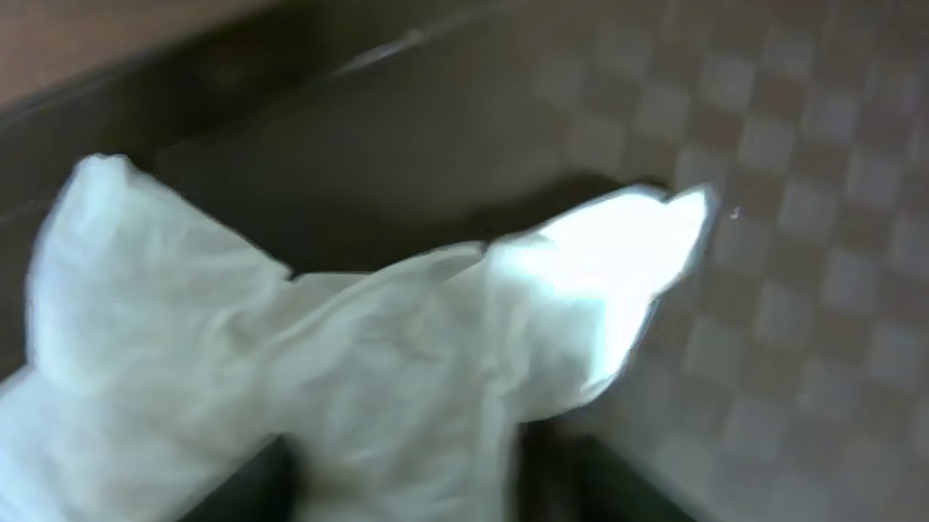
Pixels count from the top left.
In 3D, how far are the fingertips from the crumpled white wrapper seen at (x=339, y=359) in cm? Reply in plain English.
=> Around 2.6 cm, I'd say.
